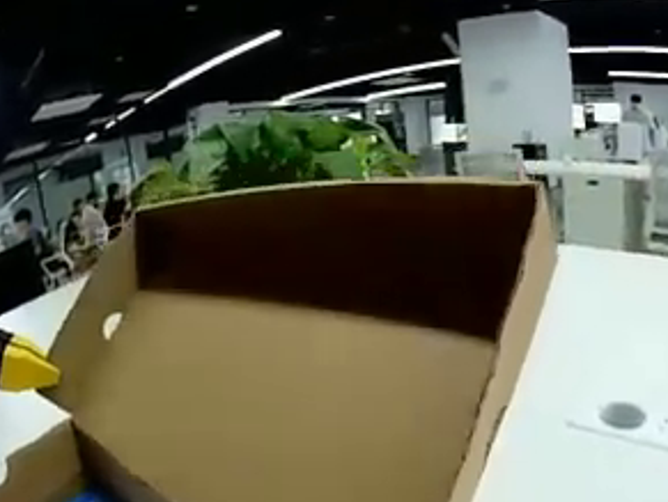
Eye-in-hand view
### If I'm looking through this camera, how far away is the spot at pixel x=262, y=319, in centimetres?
It's roughly 24.4 cm from the lens.

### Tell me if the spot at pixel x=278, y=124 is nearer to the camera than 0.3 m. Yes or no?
no

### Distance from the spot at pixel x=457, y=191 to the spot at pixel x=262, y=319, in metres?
I'd say 0.121 m.

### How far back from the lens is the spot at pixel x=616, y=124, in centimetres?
Close to 469.5 cm.

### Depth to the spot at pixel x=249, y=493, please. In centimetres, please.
Roughly 18.4 cm from the viewpoint.

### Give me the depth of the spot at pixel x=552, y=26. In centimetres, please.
Approximately 492.0 cm.

